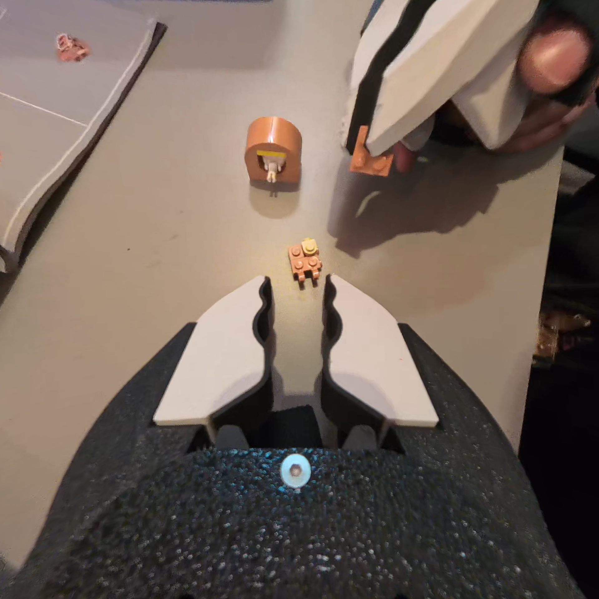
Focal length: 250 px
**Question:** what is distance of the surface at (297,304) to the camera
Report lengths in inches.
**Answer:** 5.9

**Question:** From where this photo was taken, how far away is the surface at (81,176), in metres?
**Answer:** 0.158

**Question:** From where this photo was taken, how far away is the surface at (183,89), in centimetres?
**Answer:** 17.1

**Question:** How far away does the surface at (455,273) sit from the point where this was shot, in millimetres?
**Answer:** 155

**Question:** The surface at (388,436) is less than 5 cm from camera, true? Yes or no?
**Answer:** No.

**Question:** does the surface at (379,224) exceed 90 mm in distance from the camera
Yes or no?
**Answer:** Yes.

